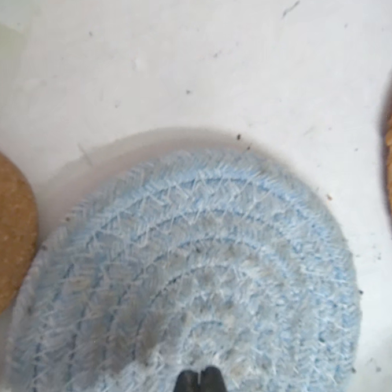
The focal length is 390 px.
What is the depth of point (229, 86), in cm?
11.9
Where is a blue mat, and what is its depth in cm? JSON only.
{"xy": [187, 294], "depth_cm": 11.1}
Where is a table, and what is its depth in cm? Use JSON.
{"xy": [200, 17], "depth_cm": 11.6}
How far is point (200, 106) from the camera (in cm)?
11.7
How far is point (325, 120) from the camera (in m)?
0.131
